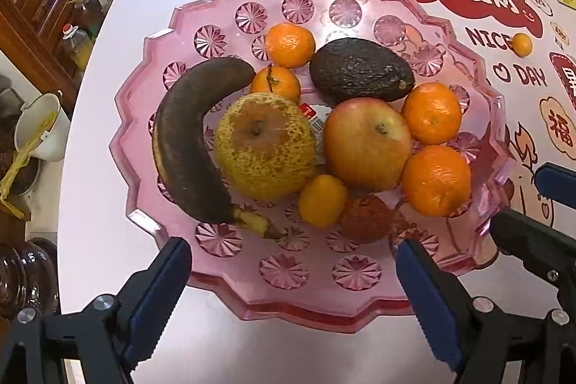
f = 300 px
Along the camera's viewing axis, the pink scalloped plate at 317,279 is 161 mm out.
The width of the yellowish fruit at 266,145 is 61 mm.
